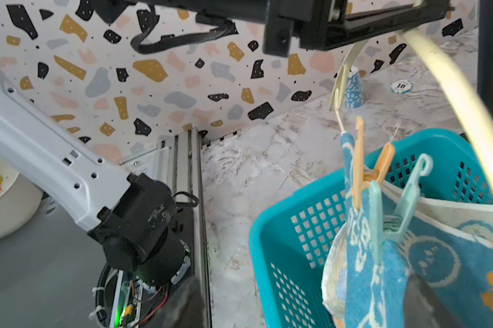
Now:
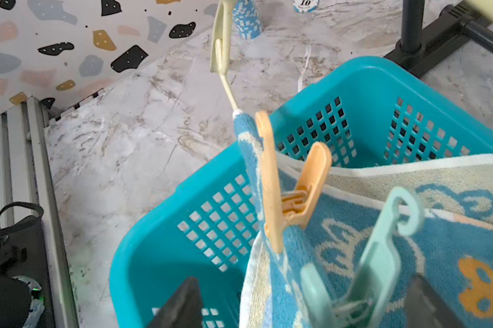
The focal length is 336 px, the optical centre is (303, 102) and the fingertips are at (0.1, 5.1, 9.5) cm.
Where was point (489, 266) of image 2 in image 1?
out of view
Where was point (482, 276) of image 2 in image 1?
out of view
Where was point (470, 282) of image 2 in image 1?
[492, 289]
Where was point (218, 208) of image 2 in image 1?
[317, 214]
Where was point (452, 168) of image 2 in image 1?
out of view
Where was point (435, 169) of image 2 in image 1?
[484, 211]
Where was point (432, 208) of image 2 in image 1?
[475, 235]
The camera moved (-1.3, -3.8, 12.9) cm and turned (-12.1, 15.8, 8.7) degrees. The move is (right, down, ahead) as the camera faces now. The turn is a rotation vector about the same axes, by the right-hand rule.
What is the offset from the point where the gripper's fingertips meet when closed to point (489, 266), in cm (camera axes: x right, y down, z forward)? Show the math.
Match in image 1: out of view, so can't triangulate
Estimated depth ≈ 20.0 cm
Right of the camera ≈ 11.1 cm
Down from the camera ≈ 9.1 cm
From the fingertips = (right, down, depth) - fingertips = (11.1, 9.1, 20.0) - (0.1, 5.1, 9.5) = (11.0, 4.0, 10.5) cm
If I closed now, would that point be between the fingertips? no
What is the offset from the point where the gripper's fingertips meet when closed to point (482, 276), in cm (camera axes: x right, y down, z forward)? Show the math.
Match in image 1: out of view, so can't triangulate
Estimated depth ≈ 19.7 cm
Right of the camera ≈ 10.5 cm
Down from the camera ≈ 9.6 cm
From the fingertips = (right, down, depth) - fingertips = (10.5, 9.6, 19.7) - (0.1, 5.1, 9.5) = (10.4, 4.5, 10.2) cm
If I closed now, would that point be between the fingertips? no
